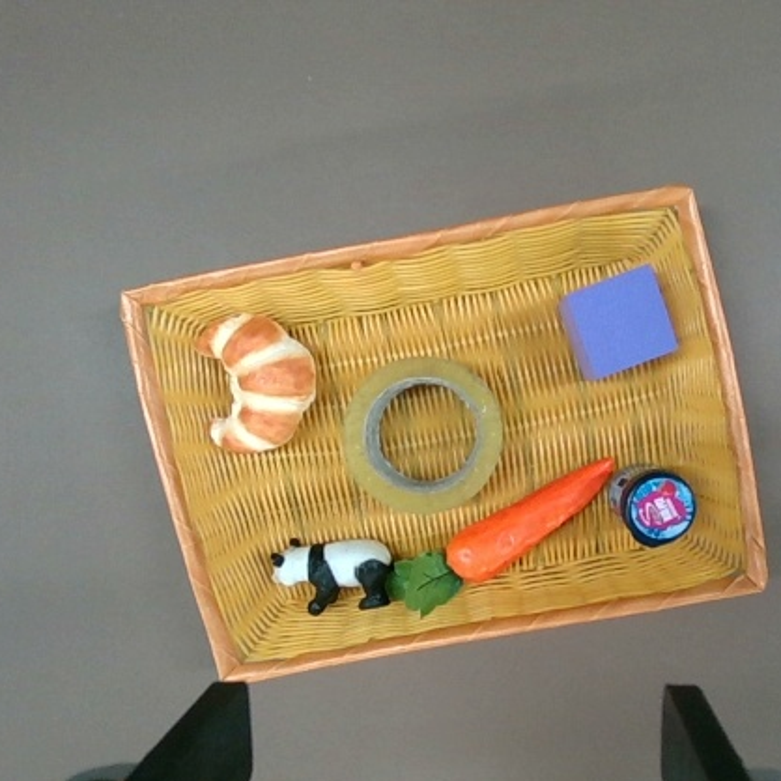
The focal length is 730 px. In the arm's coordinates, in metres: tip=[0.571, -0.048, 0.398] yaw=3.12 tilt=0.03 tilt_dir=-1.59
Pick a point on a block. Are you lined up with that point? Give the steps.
Block: pixel (617, 322)
Spot straight below the gripper: (488, 506)
Error right in the image ≈ 0.090 m
Error up in the image ≈ 0.131 m
Image right, in the arm's axes = (cos(yaw), sin(yaw)) = (cos(3.12), sin(3.12)) = (-1.000, 0.022)
Image up, in the arm's axes = (-sin(yaw), cos(yaw)) = (-0.022, -1.000)
Move = error right × image right + error up × image up = 0.090 × (-1.000, 0.022) + 0.131 × (-0.022, -1.000) = (-0.093, -0.129) m
Target = tip + move = (0.571, -0.048) + (-0.093, -0.129) = (0.478, -0.177) m
Length of the move = √((-0.093)² + (-0.129)²) = 0.159 m
Lined up (within 0.02 m)? 0.159 ≥ 0.02, so no
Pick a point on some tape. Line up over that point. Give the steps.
Tape: pixel (417, 496)
Spot straight below the gripper: (488, 506)
Error right in the image ≈ -0.049 m
Error up in the image ≈ 0.015 m
Image right, in the arm's axes = (cos(yaw), sin(yaw)) = (cos(3.12), sin(3.12)) = (-1.000, 0.022)
Image up, in the arm's axes = (-sin(yaw), cos(yaw)) = (-0.022, -1.000)
Move = error right × image right + error up × image up = -0.049 × (-1.000, 0.022) + 0.015 × (-0.022, -1.000) = (0.049, -0.016) m
Target = tip + move = (0.571, -0.048) + (0.049, -0.016) = (0.620, -0.064) m
Length of the move = √(0.049² + (-0.016)²) = 0.052 m
Already lined up (within 0.02 m)? 0.052 ≥ 0.02, so no
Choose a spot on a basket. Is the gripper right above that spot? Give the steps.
Basket: pixel (468, 294)
Spot straight below the gripper: (488, 506)
Error right in the image ≈ -0.012 m
Error up in the image ≈ 0.162 m
Image right, in the arm's axes = (cos(yaw), sin(yaw)) = (cos(3.12), sin(3.12)) = (-1.000, 0.022)
Image up, in the arm's axes = (-sin(yaw), cos(yaw)) = (-0.022, -1.000)
Move = error right × image right + error up × image up = -0.012 × (-1.000, 0.022) + 0.162 × (-0.022, -1.000) = (0.008, -0.162) m
Target = tip + move = (0.571, -0.048) + (0.008, -0.162) = (0.579, -0.210) m
Length of the move = √(0.008² + (-0.162)²) = 0.162 m
Lined up (within 0.02 m)? 0.162 ≥ 0.02, so no
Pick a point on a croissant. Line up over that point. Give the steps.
Croissant: pixel (268, 365)
Spot straight below the gripper: (488, 506)
Error right in the image ≈ -0.149 m
Error up in the image ≈ 0.108 m
Image right, in the arm's axes = (cos(yaw), sin(yaw)) = (cos(3.12), sin(3.12)) = (-1.000, 0.022)
Image up, in the arm's axes = (-sin(yaw), cos(yaw)) = (-0.022, -1.000)
Move = error right × image right + error up × image up = -0.149 × (-1.000, 0.022) + 0.108 × (-0.022, -1.000) = (0.147, -0.111) m
Target = tip + move = (0.571, -0.048) + (0.147, -0.111) = (0.718, -0.159) m
Length of the move = √(0.147² + (-0.111)²) = 0.184 m
Already lined up (within 0.02 m)? 0.184 ≥ 0.02, so no
